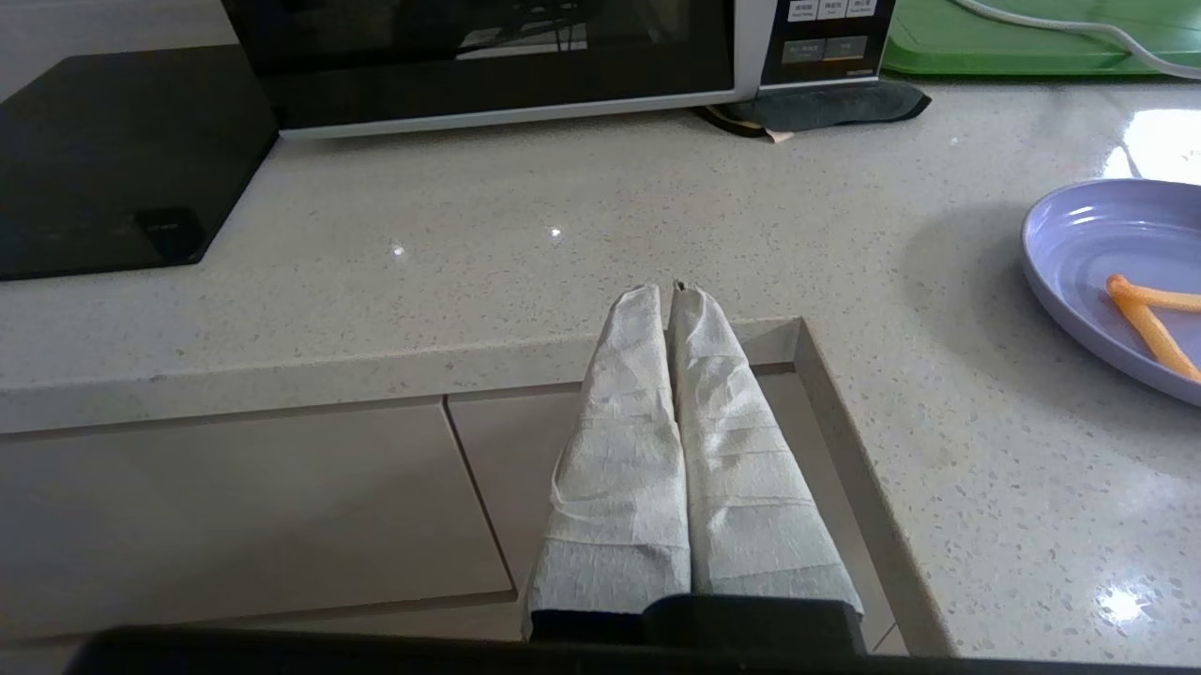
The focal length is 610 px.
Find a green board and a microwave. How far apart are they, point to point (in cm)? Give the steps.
Green board: at (944, 40), depth ~ 58.9 cm
Microwave: at (372, 67), depth ~ 45.6 cm
Gap in the image plane ~ 51.6 cm
Depth gap = 58.9 - 45.6 = 13.3 cm
Total distance = sqrt(gap in the image plane**2 + depth gap**2) = sqrt(51.6**2 + 13.3**2) = 53.3 cm
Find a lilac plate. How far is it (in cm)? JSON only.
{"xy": [1107, 228], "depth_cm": 38.4}
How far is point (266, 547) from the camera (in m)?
0.443
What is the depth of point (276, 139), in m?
0.534
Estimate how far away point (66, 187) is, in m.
0.485
